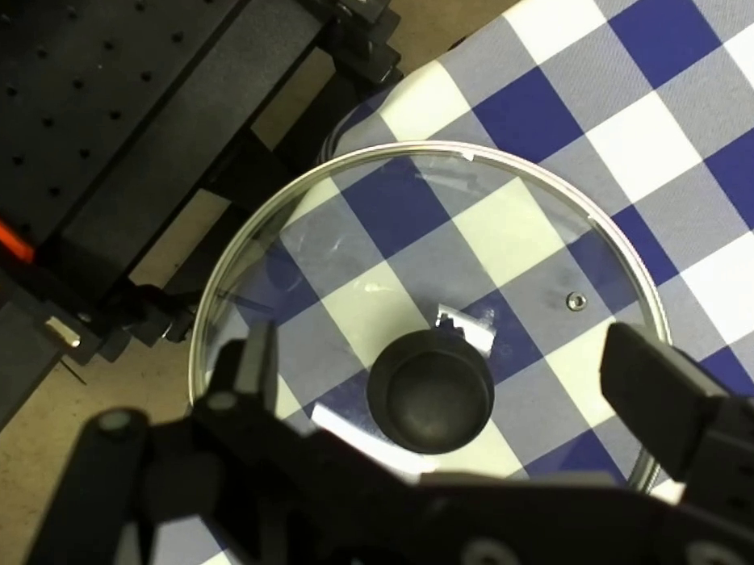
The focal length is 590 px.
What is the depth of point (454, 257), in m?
0.32
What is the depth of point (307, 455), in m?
0.09
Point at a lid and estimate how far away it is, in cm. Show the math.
Position in the image: (441, 273)
Edge pixels: (207, 287), (666, 332)
Span in the image = √((666 − 207)² + (332 − 287)²) = 461 px
True span ≈ 24.0 cm
Distance from the camera = focal length × true span ÷ span in the image = 590 × 24.0 ÷ 461 = 30.7 cm
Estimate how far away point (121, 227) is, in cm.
33.2
